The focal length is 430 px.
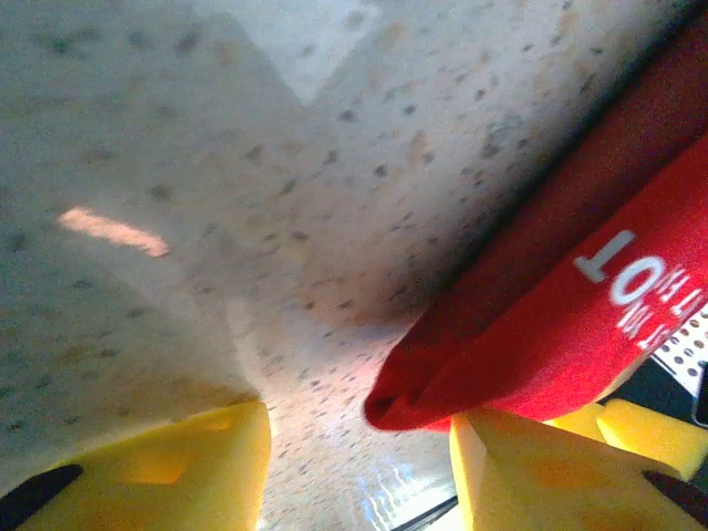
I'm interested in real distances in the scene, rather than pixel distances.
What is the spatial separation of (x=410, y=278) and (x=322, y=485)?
11.6 centimetres

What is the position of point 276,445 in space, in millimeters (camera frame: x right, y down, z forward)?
(-20, 47, 112)

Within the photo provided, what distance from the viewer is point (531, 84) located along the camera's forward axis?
0.220 feet

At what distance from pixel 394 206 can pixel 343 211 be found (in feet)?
0.03

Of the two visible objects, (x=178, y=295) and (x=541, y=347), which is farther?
(x=541, y=347)

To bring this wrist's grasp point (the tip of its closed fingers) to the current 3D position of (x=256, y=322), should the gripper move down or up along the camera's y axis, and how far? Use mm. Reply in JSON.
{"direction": "up", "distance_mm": 25}

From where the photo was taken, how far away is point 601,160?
0.258 feet

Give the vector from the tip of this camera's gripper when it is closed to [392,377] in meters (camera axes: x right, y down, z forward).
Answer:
(0.007, -0.009, 0.004)

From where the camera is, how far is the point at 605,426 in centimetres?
19.5

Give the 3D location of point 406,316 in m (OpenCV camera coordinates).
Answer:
(0.012, 0.012, 0.102)

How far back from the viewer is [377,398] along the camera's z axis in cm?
9.7

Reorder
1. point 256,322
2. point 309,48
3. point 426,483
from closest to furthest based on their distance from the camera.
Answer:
point 309,48
point 256,322
point 426,483

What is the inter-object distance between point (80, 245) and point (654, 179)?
0.09 meters

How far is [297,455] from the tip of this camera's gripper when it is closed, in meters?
0.04

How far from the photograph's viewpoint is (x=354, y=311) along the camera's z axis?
0.283 ft

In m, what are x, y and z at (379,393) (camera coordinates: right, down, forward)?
(0.006, 0.029, 0.097)

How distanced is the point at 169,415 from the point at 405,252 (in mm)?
52

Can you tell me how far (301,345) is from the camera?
0.08m

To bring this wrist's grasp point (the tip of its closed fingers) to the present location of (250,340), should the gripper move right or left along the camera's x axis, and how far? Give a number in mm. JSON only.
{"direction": "left", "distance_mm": 19}

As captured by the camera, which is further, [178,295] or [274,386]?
[274,386]

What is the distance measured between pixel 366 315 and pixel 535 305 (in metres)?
0.03

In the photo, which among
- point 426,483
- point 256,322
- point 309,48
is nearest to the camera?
point 309,48

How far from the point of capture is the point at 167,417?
0.250 feet

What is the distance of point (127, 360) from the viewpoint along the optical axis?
0.06m

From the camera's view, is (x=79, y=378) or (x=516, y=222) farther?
(x=516, y=222)

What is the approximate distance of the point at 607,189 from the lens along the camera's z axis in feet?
0.26

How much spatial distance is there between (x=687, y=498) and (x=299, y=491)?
0.420 ft
